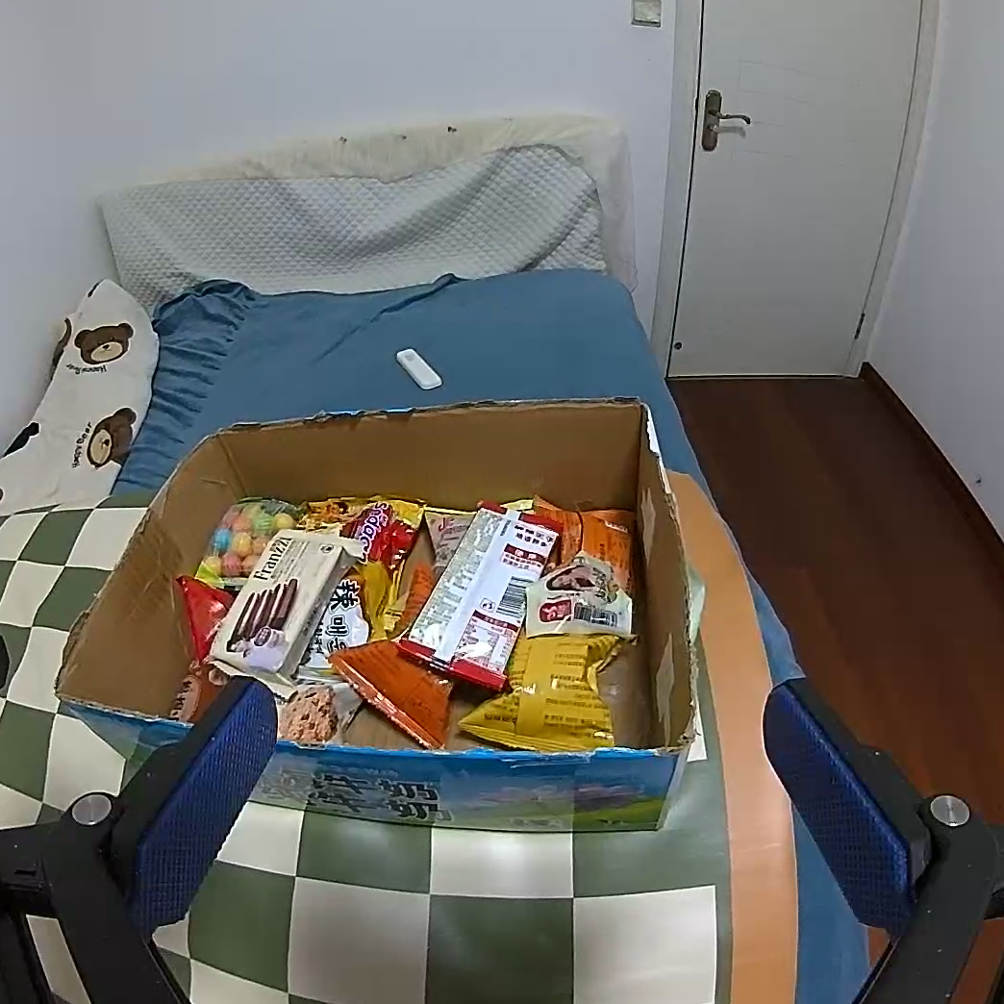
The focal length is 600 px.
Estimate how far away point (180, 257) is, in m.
1.415
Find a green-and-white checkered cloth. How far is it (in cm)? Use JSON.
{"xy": [485, 946], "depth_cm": 25.3}
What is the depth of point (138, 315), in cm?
127.8
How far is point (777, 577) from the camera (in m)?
1.432
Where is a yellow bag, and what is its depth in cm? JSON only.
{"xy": [556, 695], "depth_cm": 29.7}
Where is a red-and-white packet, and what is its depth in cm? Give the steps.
Position in the image: (488, 594)
Endpoints: (443, 572), (524, 613)
Size in the image = √((524 - 443)² + (613 - 572)²) = 91 px
Physical size ≈ 5.3 cm
Depth = focal length · physical size / size in the image = 600 · 5.3 / 91 = 34.9 cm
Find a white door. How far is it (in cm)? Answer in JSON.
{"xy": [790, 109], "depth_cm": 132.9}
